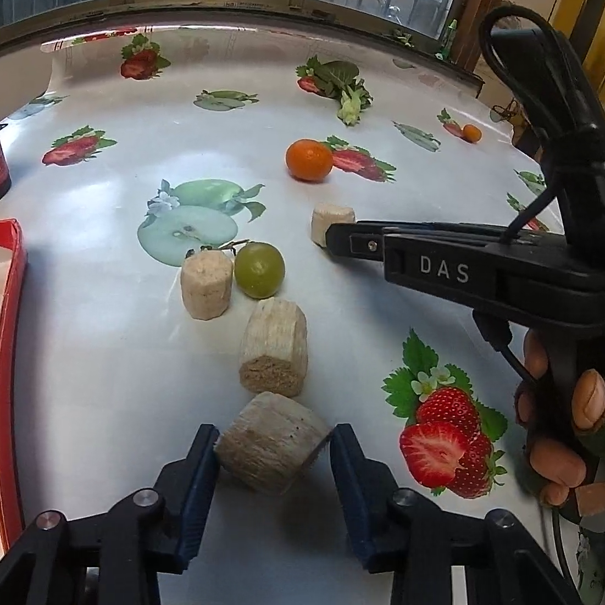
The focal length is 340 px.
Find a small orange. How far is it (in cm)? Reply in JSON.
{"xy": [307, 158], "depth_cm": 22.3}
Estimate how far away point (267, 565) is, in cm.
10.9
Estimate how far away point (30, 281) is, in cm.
15.7
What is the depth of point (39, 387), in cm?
12.8
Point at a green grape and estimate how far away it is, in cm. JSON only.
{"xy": [259, 267], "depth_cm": 15.9}
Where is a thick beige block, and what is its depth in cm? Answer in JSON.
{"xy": [277, 436], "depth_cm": 10.4}
